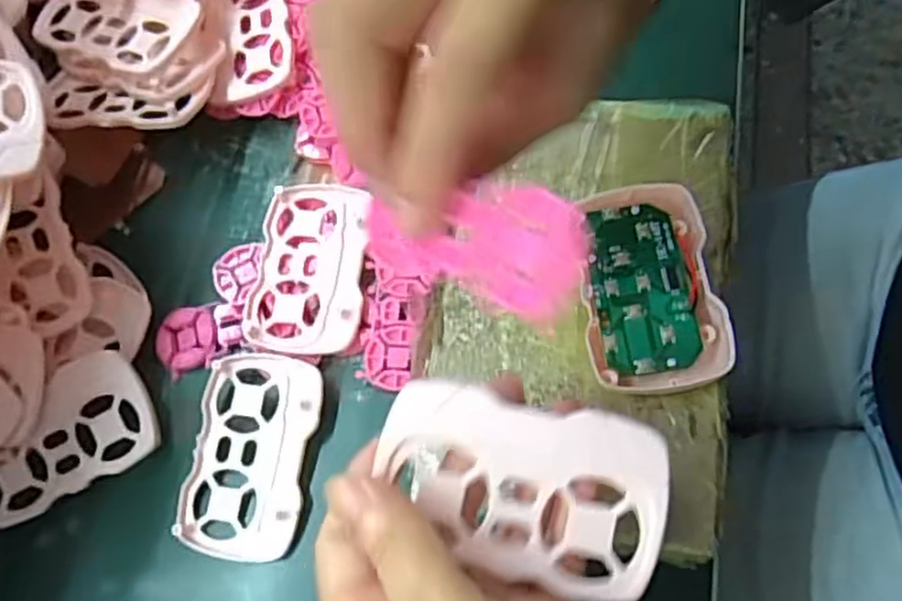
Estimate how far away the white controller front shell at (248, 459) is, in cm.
32.1
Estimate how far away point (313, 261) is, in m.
0.346
